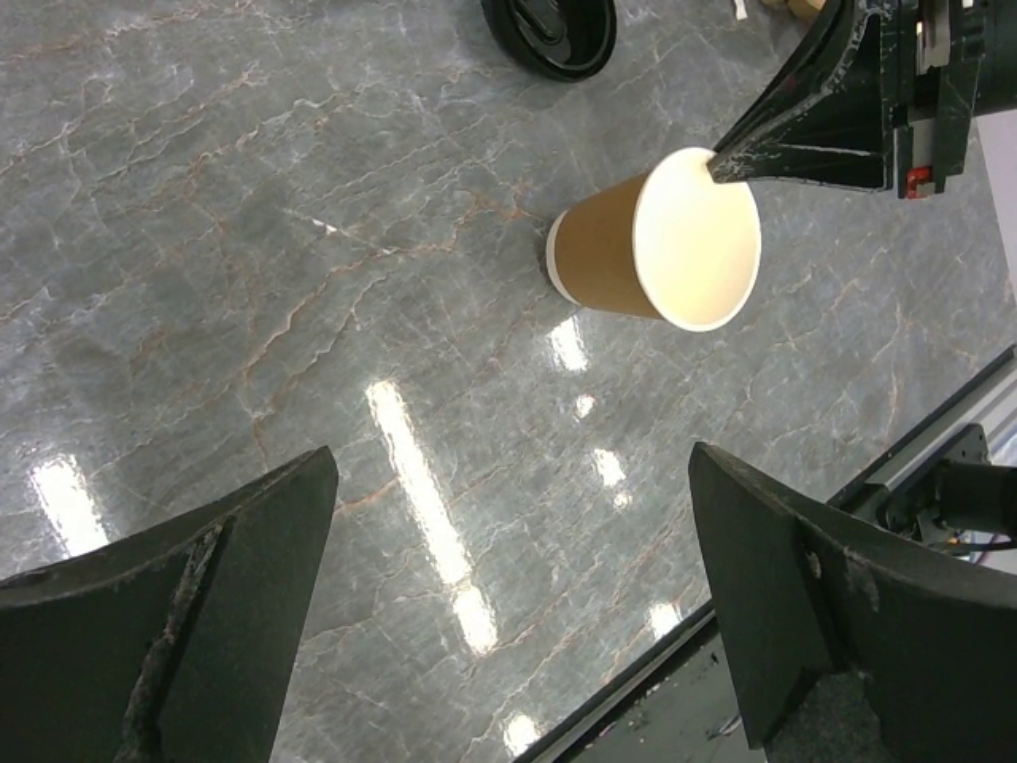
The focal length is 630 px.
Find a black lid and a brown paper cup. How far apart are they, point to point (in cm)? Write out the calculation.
Black lid: at (560, 38), depth ≈ 38.8 cm
Brown paper cup: at (665, 245), depth ≈ 30.3 cm
Difference across the image ≈ 15.6 cm
Depth difference = 38.8 − 30.3 = 8.5 cm
Total distance = √(difference across the image² + depth difference²) = √(15.6² + 8.5²) = 17.8 cm
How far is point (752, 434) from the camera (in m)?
0.474
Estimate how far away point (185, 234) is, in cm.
28.3
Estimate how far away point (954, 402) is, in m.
0.641
